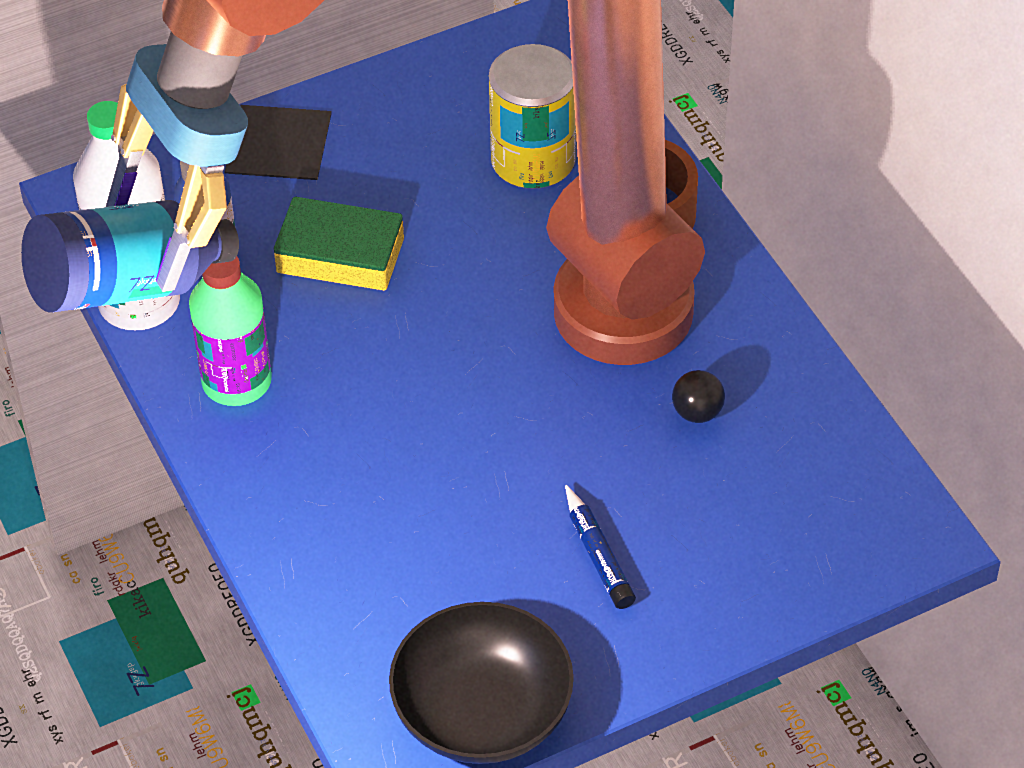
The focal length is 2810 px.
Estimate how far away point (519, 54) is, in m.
2.392
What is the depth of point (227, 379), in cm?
227.0
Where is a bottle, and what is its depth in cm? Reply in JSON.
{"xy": [111, 255], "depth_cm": 187.7}
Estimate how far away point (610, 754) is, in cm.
300.0
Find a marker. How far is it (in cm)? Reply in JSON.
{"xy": [600, 552], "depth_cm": 217.9}
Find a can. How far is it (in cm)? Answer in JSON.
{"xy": [532, 116], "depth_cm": 236.9}
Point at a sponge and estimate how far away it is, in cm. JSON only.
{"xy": [339, 243], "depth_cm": 236.5}
